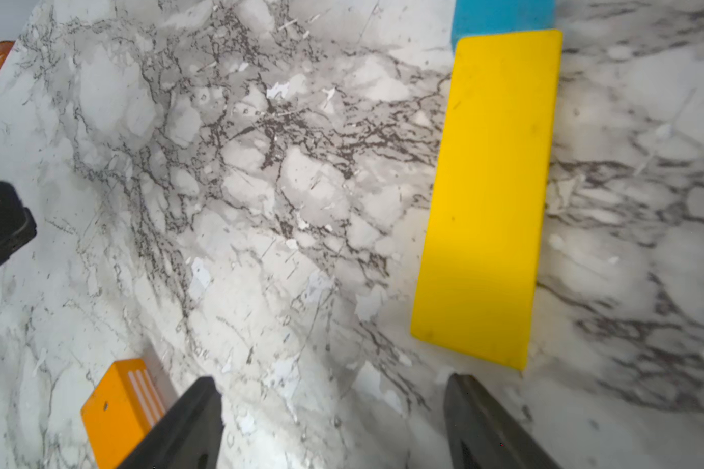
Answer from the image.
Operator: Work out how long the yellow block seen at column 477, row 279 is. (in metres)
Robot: 0.088 meters
